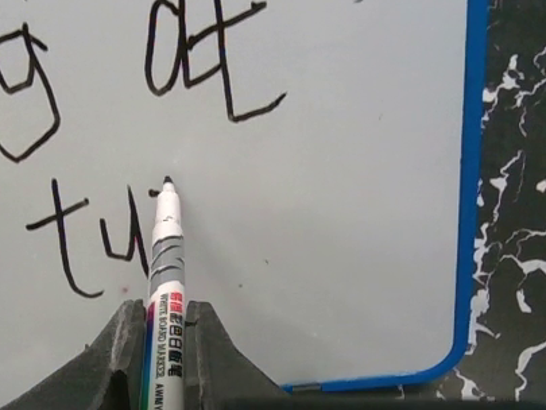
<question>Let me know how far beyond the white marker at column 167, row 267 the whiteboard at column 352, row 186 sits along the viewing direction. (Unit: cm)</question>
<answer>5.9 cm</answer>
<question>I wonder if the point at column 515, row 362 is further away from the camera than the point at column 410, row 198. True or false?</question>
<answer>true</answer>
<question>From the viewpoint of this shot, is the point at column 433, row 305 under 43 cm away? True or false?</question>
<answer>true</answer>
